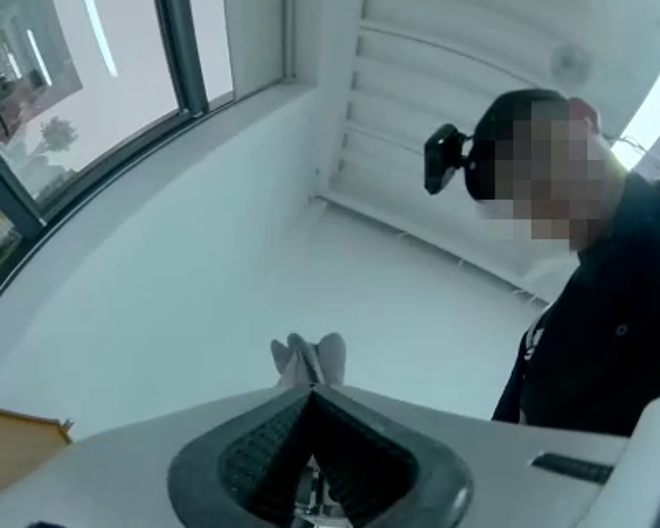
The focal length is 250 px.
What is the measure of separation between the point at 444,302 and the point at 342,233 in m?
0.995

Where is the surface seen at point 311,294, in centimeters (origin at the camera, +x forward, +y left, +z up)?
(173.1, 13.1, -21.5)

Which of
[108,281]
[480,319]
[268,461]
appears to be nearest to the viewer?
[268,461]

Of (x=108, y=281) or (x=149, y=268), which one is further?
(x=149, y=268)

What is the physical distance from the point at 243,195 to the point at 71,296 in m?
0.870

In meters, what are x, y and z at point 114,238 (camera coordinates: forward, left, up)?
(0.590, 0.643, 0.079)

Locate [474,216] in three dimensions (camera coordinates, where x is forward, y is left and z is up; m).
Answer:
(1.876, -1.166, 0.376)

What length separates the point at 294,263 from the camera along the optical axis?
1842 mm

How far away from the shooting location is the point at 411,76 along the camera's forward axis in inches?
53.31

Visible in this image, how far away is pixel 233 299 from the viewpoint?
1557mm

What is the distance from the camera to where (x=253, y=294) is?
1.641 m

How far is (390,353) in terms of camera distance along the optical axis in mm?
1604

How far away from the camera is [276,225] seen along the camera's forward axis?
1.742 m

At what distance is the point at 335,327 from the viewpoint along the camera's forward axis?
1634 mm

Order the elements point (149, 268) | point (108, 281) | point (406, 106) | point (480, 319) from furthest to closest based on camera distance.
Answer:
point (480, 319) > point (406, 106) > point (149, 268) > point (108, 281)

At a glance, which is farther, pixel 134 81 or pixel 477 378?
pixel 477 378

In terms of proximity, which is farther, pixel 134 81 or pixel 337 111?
pixel 337 111

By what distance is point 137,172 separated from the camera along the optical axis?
72.9 cm

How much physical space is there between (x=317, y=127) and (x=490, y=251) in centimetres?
174.0

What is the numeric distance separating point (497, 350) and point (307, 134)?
211.5cm

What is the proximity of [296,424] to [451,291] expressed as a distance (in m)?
2.121

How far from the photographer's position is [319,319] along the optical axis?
1643mm

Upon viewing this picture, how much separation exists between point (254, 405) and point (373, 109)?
6.468ft
